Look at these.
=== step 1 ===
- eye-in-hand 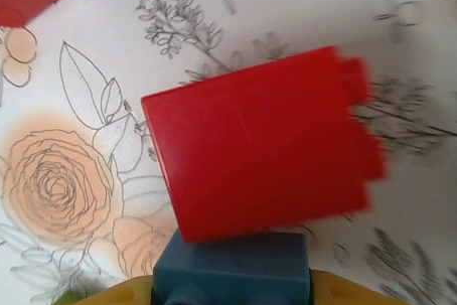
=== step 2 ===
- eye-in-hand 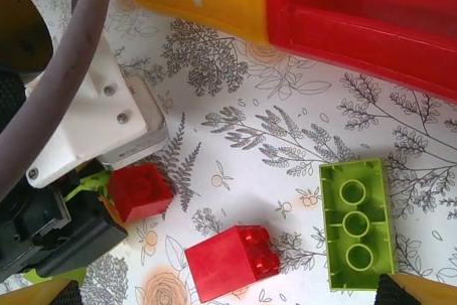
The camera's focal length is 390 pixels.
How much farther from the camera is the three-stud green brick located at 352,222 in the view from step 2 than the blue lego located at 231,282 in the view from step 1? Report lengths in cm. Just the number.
12.4
